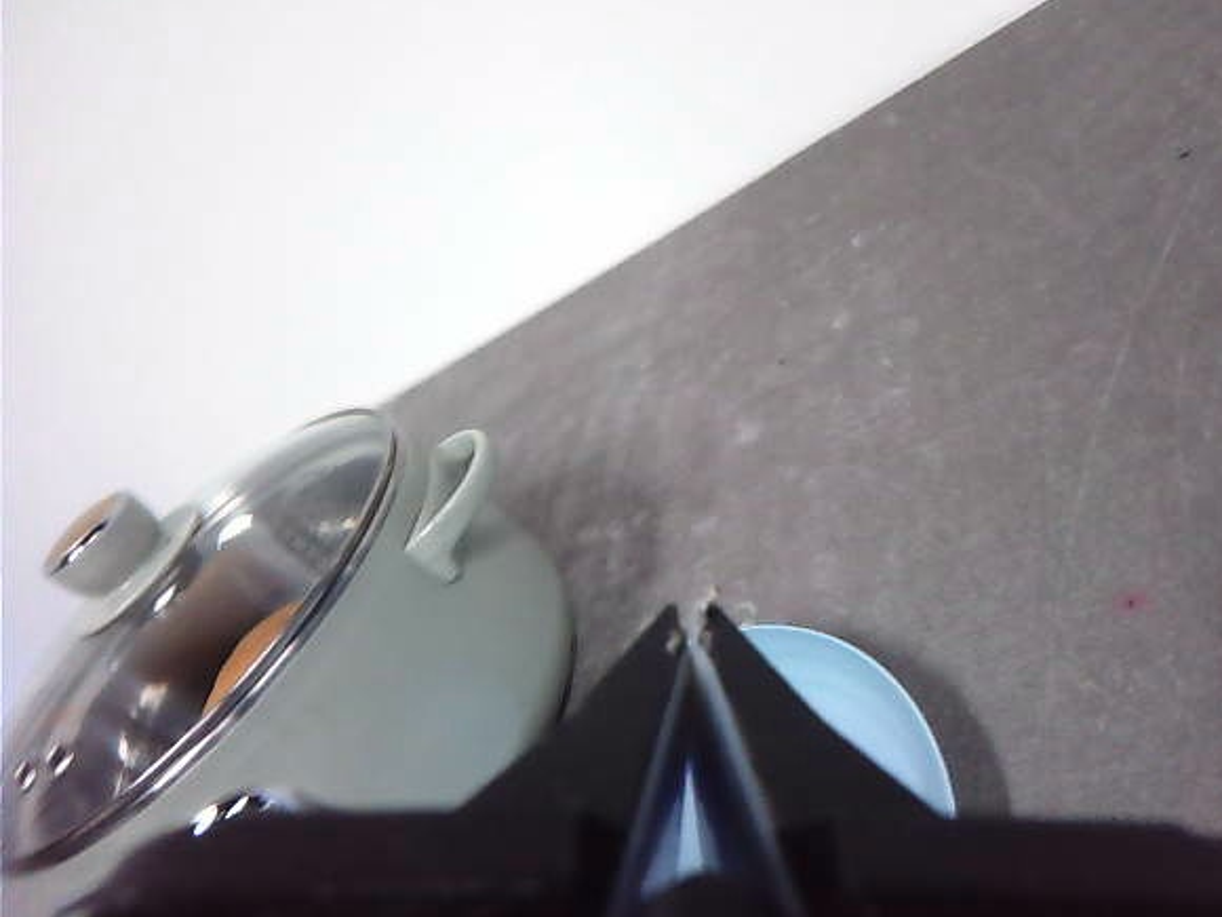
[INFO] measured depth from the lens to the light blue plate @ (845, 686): 34 centimeters
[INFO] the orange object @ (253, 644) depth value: 44 centimeters
